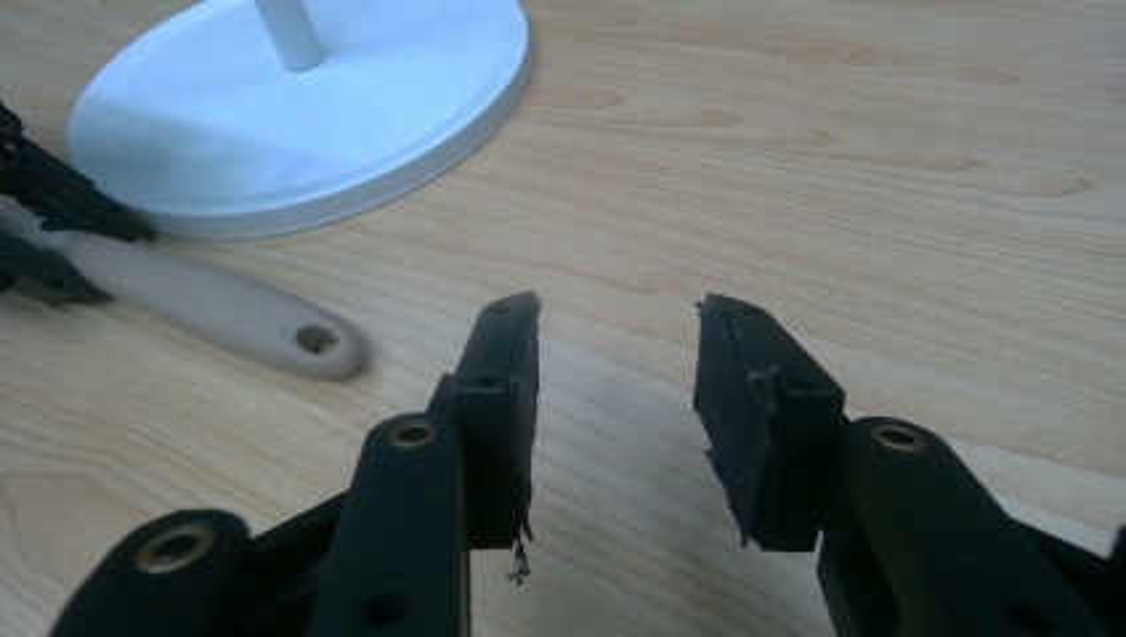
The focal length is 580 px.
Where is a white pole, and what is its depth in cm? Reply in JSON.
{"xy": [298, 59], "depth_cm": 26.0}
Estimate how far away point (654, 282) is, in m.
0.184
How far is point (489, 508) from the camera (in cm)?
8.0
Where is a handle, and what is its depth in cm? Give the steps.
Pixel: (264, 325)
Opposite edges: (199, 335), (225, 271)
Size in the image = sqrt((225 - 199)**2 + (335 - 271)**2) = 69 px
True size ~ 2.1 cm
Depth = focal length * true size / size in the image = 580 * 2.1 / 69 = 17.7 cm
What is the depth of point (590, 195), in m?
0.211
